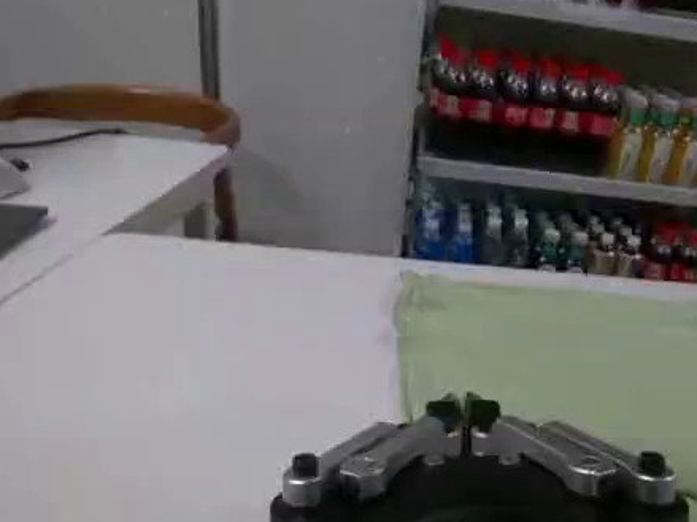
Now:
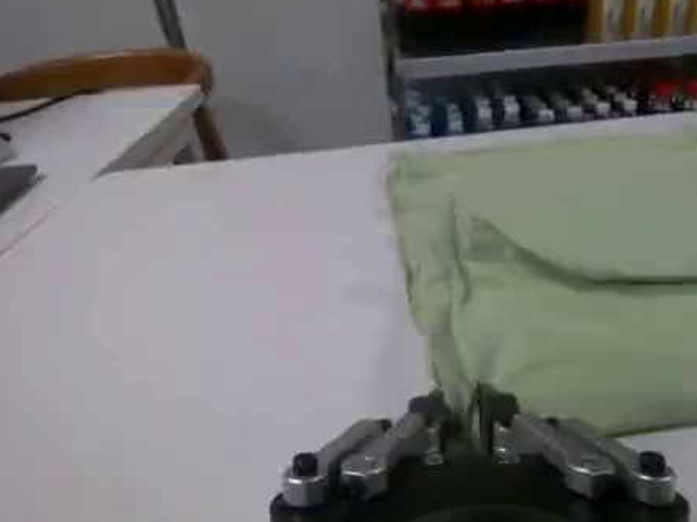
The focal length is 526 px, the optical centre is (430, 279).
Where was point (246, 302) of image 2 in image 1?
[234, 427]
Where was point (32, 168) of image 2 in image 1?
[43, 211]
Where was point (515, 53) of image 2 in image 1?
[533, 173]
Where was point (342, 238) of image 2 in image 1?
[345, 365]
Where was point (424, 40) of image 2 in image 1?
[450, 143]
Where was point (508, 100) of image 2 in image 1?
[519, 214]
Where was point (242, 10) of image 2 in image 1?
[282, 76]
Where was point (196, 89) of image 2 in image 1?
[221, 152]
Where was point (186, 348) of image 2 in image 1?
[158, 475]
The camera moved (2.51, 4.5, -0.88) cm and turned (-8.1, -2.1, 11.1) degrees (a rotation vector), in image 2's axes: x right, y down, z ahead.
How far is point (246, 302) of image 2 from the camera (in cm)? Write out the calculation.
Same point in image 1: (234, 427)
Lens distortion: small
Corrected for the turn = (234, 427) rotated by (8.1, 2.1, -11.1) degrees = (285, 380)
Shift in y = 380 - 302 = 78 px
Pixels from centre = 380 - 279 = 101 px
Depth = (focal length × move down - pixels from centre × move ahead) / shift = (526 × 4.5 - 101 × (-0.88)) / 78 = (2367 - (-88.88)) / 78 = 2455.88 / 78 = 31.5 cm
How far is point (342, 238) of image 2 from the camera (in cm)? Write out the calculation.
Same point in image 1: (345, 365)
Lens distortion: small
Corrected for the turn = (345, 365) rotated by (8.1, 2.1, -11.1) degrees = (376, 303)
Shift in y = 303 - 238 = 65 px
Pixels from centre = 303 - 279 = 24 px
Depth = (focal length × move down - pixels from centre × move ahead) / shift = (526 × 4.5 - 24 × (-0.88)) / 65 = (2367 - (-21.12)) / 65 = 2388.12 / 65 = 36.7 cm
